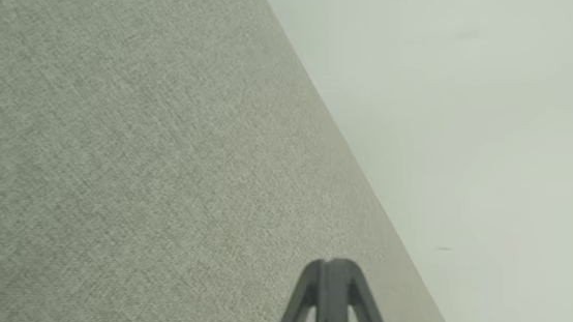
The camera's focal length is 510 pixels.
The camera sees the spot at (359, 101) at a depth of 24.4 inches.
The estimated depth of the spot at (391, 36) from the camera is 22.6 inches.
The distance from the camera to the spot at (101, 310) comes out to 6.3 inches.
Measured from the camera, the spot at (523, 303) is 27.0 inches away.
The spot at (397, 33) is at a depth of 22.5 inches.
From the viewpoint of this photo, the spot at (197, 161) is 9.0 inches away.
